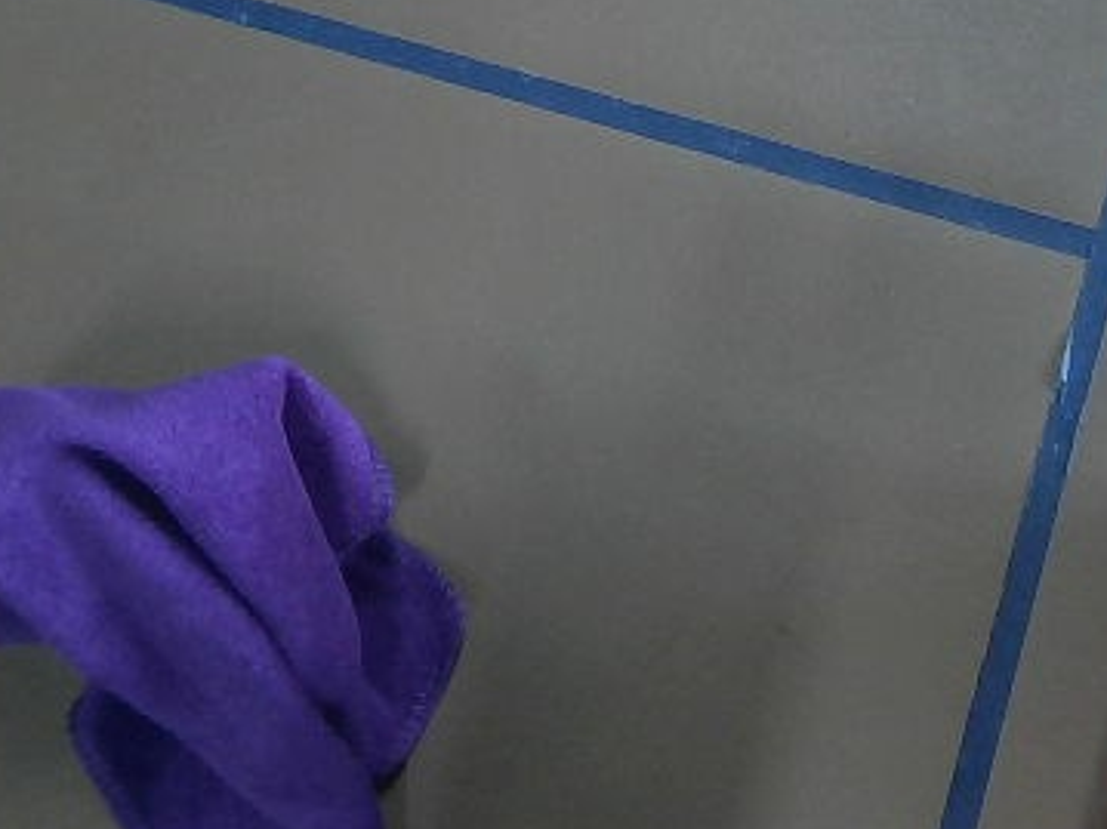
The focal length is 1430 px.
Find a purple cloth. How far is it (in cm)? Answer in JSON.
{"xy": [186, 534], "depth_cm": 35.4}
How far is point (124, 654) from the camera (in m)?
0.359
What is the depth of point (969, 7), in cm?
46.1
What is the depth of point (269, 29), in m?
0.470
